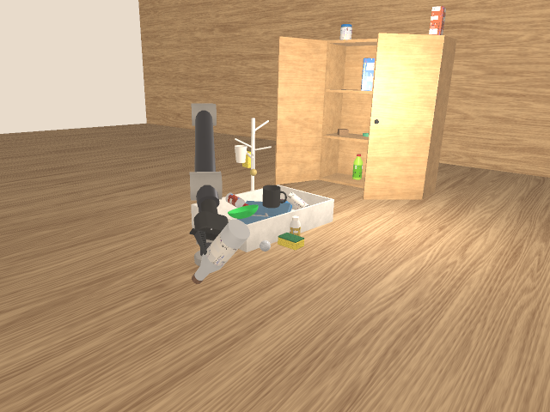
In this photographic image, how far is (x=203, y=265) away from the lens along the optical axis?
104.0 centimetres

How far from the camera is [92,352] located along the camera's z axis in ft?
3.51

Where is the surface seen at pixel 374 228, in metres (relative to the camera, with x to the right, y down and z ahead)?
(0.497, 0.114, 2.035)

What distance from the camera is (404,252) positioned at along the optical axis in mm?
1754

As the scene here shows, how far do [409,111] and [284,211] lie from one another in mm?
980

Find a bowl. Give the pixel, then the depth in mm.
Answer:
[244, 214], 1813 mm

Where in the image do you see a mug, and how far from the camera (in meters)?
[272, 196], 2.052 meters

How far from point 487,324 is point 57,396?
118.9 centimetres

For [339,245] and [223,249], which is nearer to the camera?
[223,249]

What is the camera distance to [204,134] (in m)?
1.37

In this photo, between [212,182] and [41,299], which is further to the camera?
[41,299]

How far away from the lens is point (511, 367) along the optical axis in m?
1.05

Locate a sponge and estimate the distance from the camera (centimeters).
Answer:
[290,241], 175.4 centimeters

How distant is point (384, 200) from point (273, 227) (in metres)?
1.01

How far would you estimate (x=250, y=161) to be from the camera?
2.45 meters

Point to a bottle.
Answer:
[222,249]

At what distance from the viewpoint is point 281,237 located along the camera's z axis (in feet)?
5.85

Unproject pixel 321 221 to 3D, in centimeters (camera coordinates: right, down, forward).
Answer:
(23.7, 8.0, 205.6)

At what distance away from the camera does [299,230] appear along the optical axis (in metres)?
1.84

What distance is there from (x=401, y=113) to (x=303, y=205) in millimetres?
882
